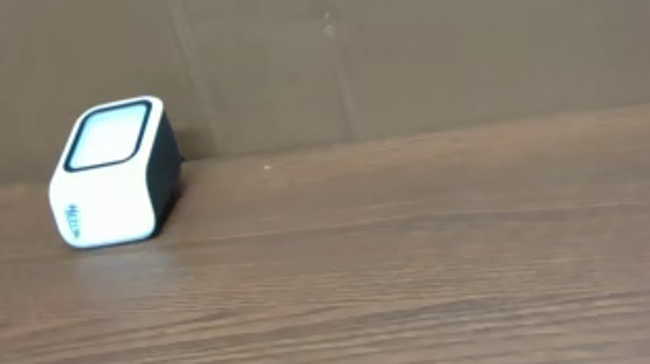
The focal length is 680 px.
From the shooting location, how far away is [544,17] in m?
0.56

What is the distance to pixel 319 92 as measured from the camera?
0.65m

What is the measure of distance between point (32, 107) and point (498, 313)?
0.57 m

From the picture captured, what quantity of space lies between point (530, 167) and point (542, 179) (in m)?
0.03

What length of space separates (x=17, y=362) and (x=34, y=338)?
0.03 m

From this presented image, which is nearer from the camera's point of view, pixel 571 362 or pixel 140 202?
pixel 571 362

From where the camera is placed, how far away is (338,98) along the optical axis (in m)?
0.64

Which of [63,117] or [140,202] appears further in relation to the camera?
[63,117]

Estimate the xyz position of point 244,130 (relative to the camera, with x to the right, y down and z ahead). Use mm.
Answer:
(-81, -53, 685)

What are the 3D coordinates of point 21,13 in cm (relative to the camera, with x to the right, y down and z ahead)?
(-30.8, -17.2, 68.2)

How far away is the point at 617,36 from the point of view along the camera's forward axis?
1.830ft

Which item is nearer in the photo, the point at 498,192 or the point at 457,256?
the point at 457,256

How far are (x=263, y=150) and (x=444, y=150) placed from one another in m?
0.20

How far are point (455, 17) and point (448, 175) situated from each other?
0.14 m

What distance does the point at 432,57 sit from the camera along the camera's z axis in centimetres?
60.3

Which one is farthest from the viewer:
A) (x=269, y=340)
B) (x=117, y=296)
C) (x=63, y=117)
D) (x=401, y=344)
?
(x=63, y=117)

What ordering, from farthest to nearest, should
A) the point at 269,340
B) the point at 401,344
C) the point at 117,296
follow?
1. the point at 117,296
2. the point at 269,340
3. the point at 401,344

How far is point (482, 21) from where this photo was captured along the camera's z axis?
57.8 centimetres

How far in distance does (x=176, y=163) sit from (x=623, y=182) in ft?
1.27

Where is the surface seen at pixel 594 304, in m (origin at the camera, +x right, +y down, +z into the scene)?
(0.148, 0.067, 0.371)

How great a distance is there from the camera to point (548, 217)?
459 mm

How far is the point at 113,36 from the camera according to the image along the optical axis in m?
0.67

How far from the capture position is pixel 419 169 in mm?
568
